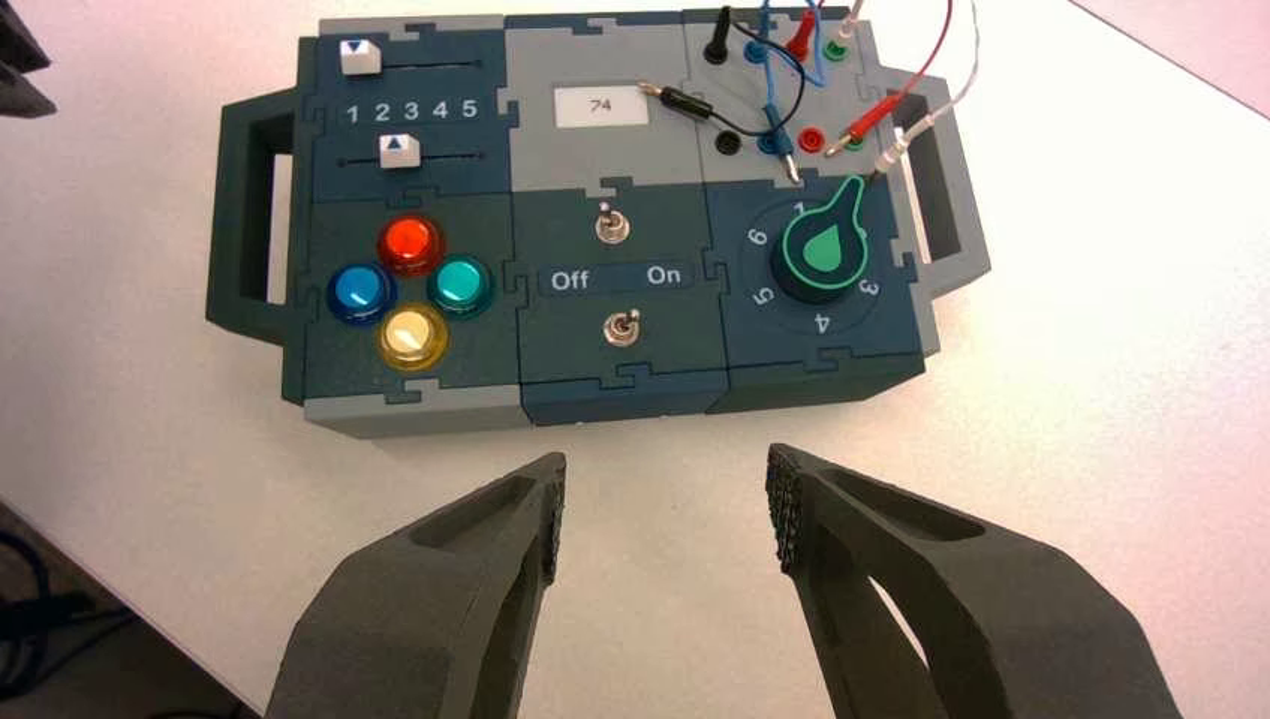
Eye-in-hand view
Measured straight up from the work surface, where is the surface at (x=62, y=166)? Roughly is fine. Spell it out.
Zero centimetres.

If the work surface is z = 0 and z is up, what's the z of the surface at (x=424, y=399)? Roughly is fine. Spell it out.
Nine centimetres.

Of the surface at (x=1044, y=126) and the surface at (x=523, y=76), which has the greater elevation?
The surface at (x=523, y=76).

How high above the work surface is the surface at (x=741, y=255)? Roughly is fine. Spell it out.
Nine centimetres.

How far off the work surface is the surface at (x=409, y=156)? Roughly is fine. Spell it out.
Ten centimetres.

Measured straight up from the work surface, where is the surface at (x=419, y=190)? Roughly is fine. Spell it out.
Nine centimetres.

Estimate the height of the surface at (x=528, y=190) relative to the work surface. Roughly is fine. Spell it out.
Nine centimetres.

